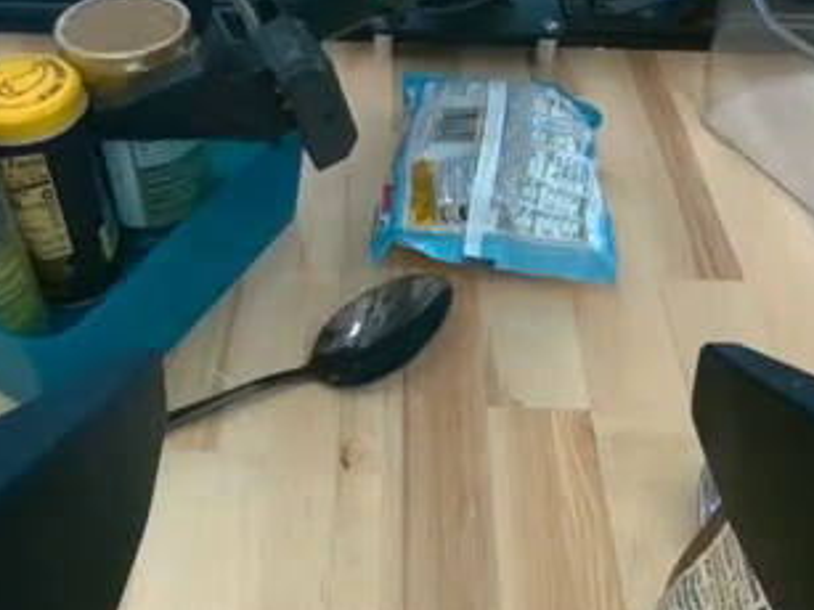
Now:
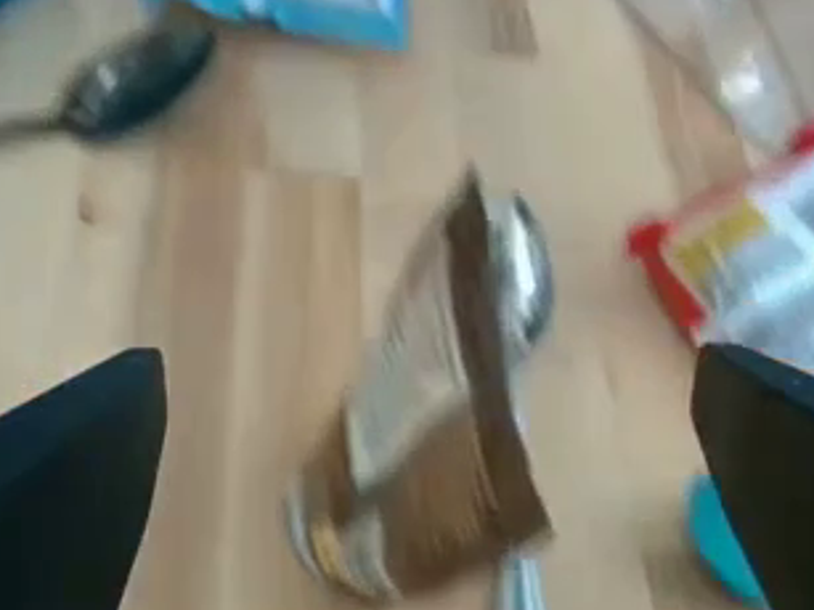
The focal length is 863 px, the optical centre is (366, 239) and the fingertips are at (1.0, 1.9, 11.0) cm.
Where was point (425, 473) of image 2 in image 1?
out of view
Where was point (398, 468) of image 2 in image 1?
out of view
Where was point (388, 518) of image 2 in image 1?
out of view
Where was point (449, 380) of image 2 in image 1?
out of view
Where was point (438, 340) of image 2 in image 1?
[746, 607]
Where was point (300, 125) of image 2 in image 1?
[528, 361]
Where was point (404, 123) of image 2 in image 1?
[626, 354]
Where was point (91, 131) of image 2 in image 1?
[342, 380]
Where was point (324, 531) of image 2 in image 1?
out of view
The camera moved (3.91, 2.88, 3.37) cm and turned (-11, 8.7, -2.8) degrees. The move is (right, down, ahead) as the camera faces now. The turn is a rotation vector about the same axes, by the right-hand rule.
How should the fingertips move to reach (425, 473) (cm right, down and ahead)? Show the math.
Match in image 1: out of view, so can't triangulate
Depth ≈ 18.9 cm
Right of the camera = (x - centre x) · depth / focal length = (425 - 366) · 18.9 / 863 = 1.3 cm
Down from the camera = (y - centre y) · depth / focal length = (473 - 239) · 18.9 / 863 = 5.1 cm
From the fingertips = (right, down, depth) - fingertips = (1.3, 5.1, 18.9) - (1.0, 1.9, 11.0) = (0.3, 3.2, 7.9) cm
Would the fingertips close on that exact spot? no
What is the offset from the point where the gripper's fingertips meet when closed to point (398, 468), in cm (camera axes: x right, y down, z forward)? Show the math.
Match in image 1: out of view, so can't triangulate
Depth ≈ 20.2 cm
Right of the camera = (x - centre x) · depth / focal length = (398 - 366) · 20.2 / 863 = 0.7 cm
Down from the camera = (y - centre y) · depth / focal length = (468 - 239) · 20.2 / 863 = 5.4 cm
From the fingertips = (right, down, depth) - fingertips = (0.7, 5.4, 20.2) - (1.0, 1.9, 11.0) = (-0.3, 3.5, 9.2) cm
Would the fingertips close on that exact spot? no
